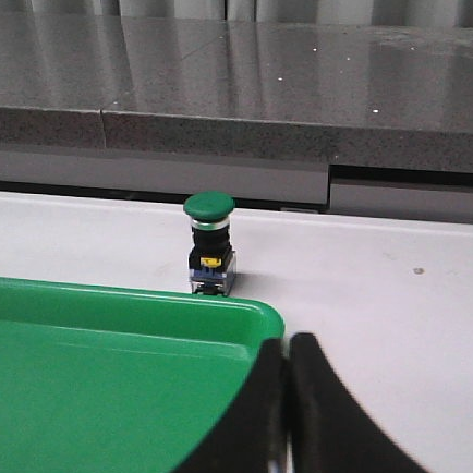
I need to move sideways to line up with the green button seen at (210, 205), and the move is 0.059 meters left.
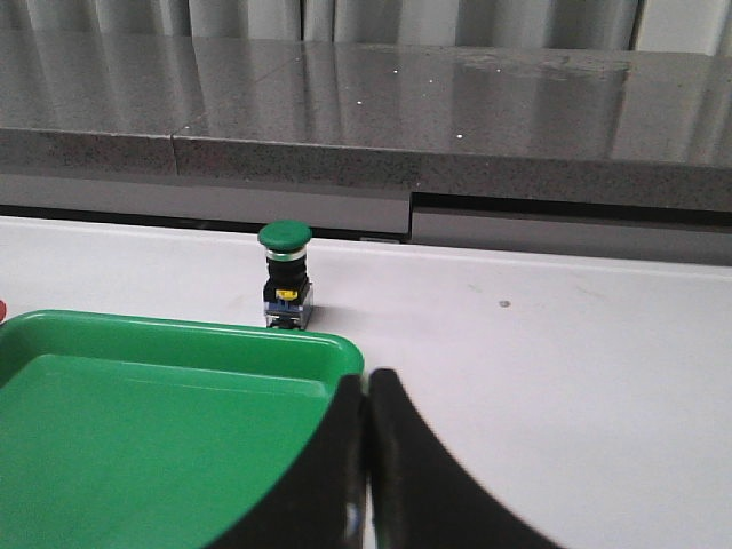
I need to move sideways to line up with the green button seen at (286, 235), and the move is 0.059 meters left.
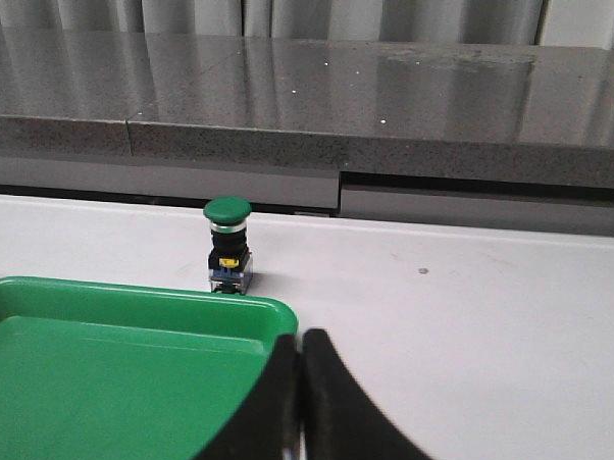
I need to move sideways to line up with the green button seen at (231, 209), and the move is 0.057 meters left.
